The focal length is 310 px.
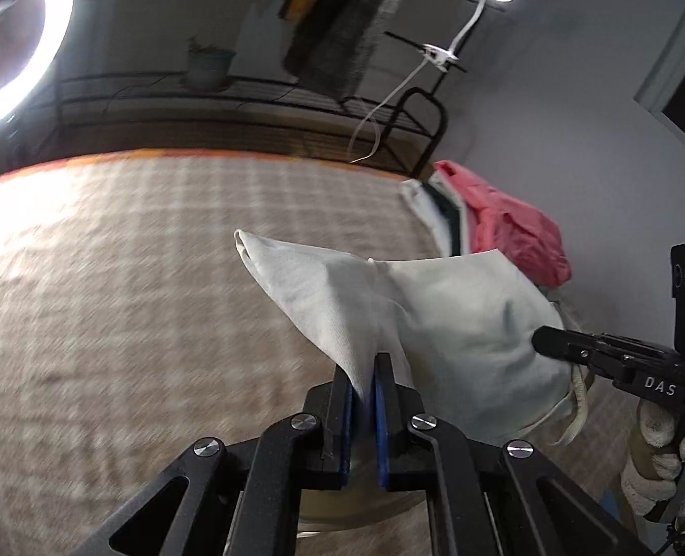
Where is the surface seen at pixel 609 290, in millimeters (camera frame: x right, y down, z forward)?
(883, 38, 749)

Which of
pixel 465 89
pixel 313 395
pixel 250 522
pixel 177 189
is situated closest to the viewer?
pixel 250 522

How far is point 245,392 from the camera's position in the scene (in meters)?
0.21

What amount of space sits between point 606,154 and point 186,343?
121.5 cm

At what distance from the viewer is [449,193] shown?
0.40 metres

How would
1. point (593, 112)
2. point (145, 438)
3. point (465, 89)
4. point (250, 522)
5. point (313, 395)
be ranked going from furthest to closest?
point (465, 89)
point (593, 112)
point (145, 438)
point (313, 395)
point (250, 522)

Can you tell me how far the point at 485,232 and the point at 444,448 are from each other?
1.094ft

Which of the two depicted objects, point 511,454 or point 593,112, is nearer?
point 511,454

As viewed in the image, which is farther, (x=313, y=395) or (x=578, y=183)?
(x=578, y=183)

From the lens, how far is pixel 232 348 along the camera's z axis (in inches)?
8.85

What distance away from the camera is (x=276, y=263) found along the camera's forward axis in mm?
145

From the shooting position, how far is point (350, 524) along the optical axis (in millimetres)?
97

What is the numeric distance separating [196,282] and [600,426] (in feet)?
1.87

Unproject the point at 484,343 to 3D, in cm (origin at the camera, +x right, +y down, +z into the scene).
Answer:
(8.8, 4.1, 17.6)

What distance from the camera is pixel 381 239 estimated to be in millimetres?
384

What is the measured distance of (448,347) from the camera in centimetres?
17.0

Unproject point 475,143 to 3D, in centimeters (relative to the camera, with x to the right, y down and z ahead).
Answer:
(59.5, -61.3, 122.4)

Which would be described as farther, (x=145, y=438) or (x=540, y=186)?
(x=540, y=186)

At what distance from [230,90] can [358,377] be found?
94.3cm

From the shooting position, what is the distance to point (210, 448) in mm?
65

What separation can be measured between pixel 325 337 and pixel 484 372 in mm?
110

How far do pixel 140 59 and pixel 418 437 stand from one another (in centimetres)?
136.5

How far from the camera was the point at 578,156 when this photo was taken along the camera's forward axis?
0.80 m
